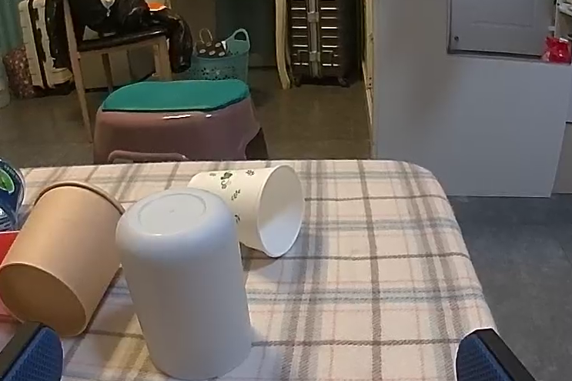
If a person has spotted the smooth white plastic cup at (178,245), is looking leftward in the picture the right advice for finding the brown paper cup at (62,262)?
Yes.
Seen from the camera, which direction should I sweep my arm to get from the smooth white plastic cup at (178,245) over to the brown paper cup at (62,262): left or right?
Left.
